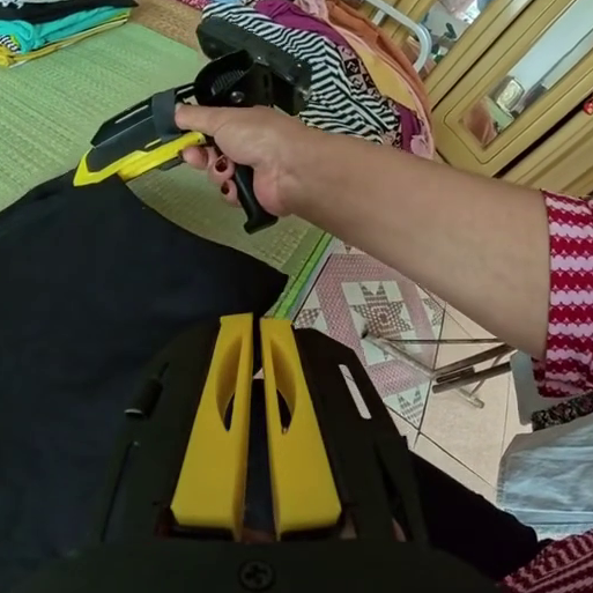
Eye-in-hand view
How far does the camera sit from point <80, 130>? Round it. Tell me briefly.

0.4 m or so.

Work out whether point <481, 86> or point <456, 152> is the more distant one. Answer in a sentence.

Point <456, 152> is further away.

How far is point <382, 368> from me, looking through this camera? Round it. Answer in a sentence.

The camera is 1.3 m from point <382, 368>.

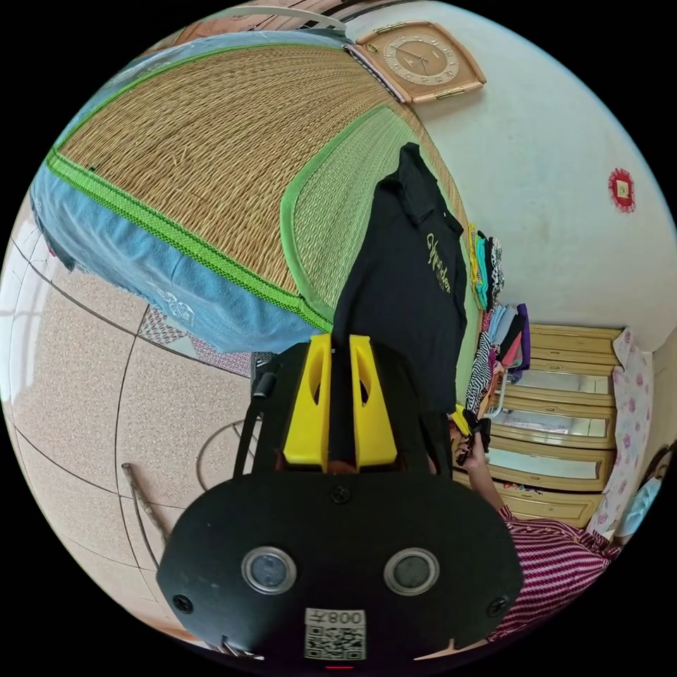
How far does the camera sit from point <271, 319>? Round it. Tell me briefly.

0.2 m or so.

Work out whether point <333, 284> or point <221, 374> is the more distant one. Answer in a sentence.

Point <221, 374> is further away.

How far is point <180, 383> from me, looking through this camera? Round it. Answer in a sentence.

The camera is 0.6 m from point <180, 383>.

